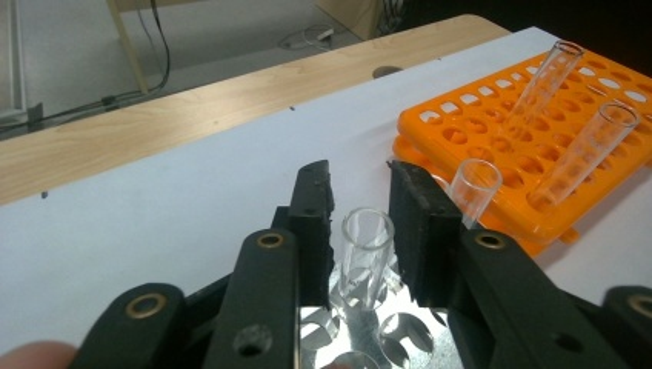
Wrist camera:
The physical width of the test tube at (612, 123) comes out to fifteen millimetres.
From one end to the other, the test tube at (612, 123) is roughly sixty-six millimetres.
Judging by eye, the orange plastic rack at (449, 126) is two hundred thirty-two millimetres from the camera.
